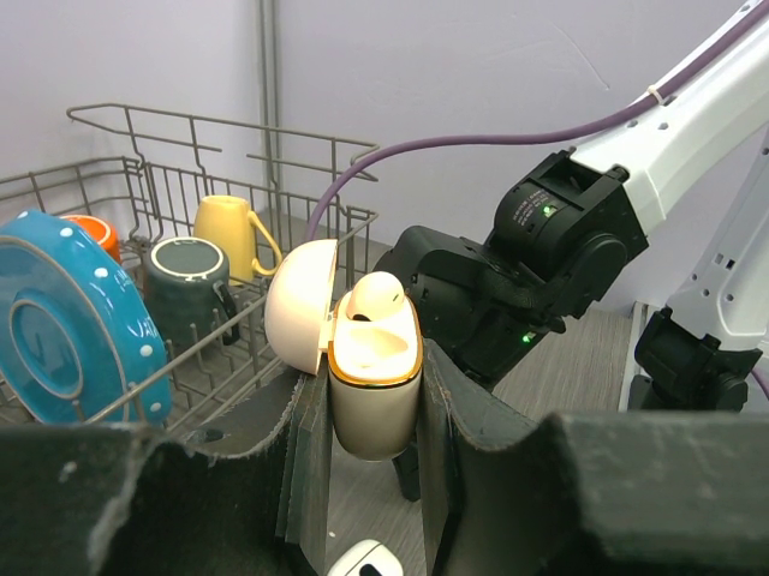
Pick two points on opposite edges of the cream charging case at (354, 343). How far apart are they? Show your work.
Actual span ≈ 5.2 cm
Edges: (289, 252), (414, 426)
Span in pixels = √((414 − 289)² + (426 − 252)²) = 214 px
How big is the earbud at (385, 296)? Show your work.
Actual span ≈ 1.3 cm
Edges: (351, 296), (404, 296)
Span in pixels = 404 − 351 = 53 px
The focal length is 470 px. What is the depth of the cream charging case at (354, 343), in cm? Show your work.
Depth = focal length × actual span ÷ span in pixels = 470 × 5.2 ÷ 214 = 11.4 cm
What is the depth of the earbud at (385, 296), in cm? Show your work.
Depth = focal length × actual span ÷ span in pixels = 470 × 1.3 ÷ 53 = 11.5 cm
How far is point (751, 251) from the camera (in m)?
0.36
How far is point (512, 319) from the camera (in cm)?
29.3
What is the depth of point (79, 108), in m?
0.62
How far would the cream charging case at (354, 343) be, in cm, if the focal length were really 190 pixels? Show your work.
Depth = focal length × actual span ÷ span in pixels = 190 × 5.2 ÷ 214 = 4.6 cm
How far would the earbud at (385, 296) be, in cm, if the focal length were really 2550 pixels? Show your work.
Depth = focal length × actual span ÷ span in pixels = 2550 × 1.3 ÷ 53 = 62.5 cm
